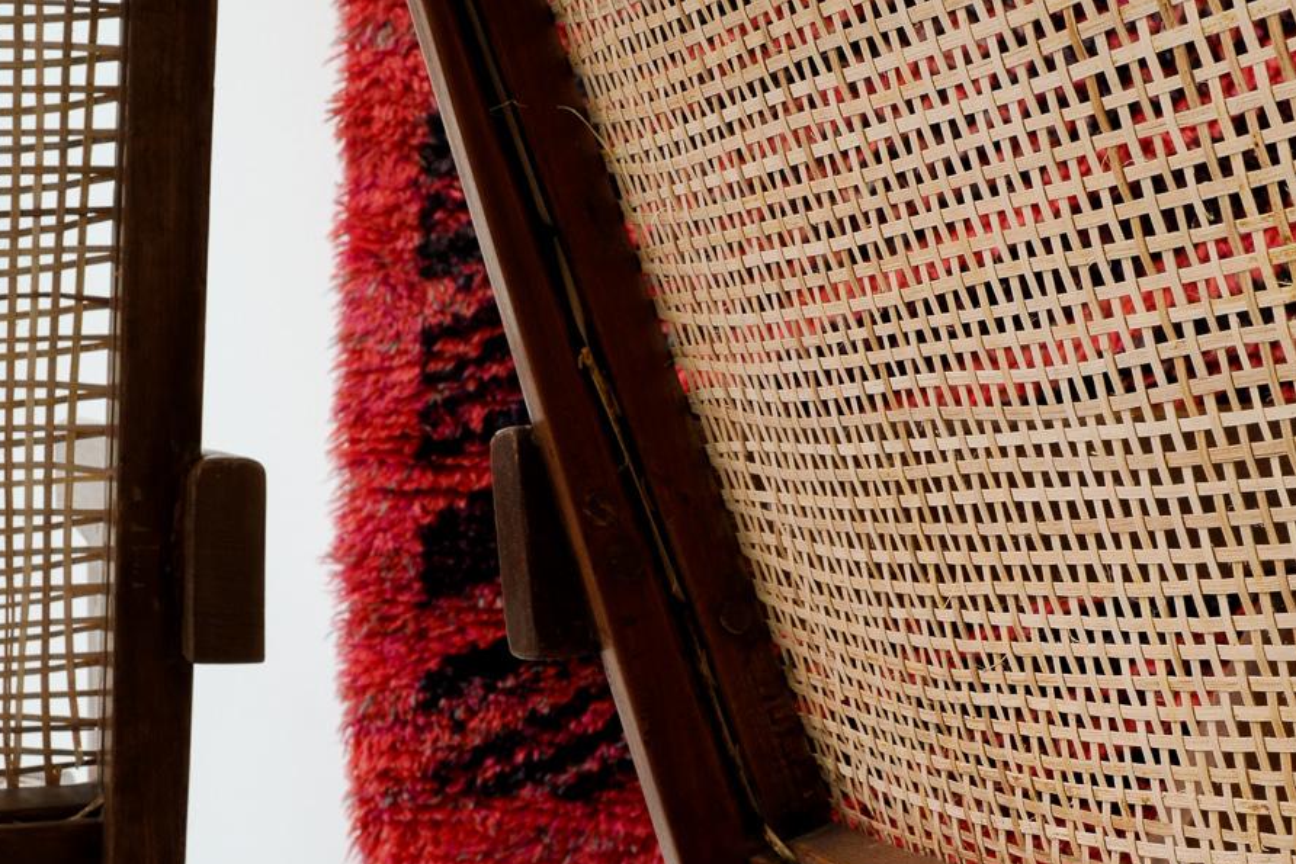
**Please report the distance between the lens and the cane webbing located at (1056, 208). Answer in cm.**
112.5cm

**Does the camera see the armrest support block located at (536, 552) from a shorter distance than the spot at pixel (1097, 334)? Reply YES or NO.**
NO

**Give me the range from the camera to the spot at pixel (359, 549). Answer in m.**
2.195m

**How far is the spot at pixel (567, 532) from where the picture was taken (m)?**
1.368m

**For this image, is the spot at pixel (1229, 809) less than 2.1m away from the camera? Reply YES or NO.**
YES

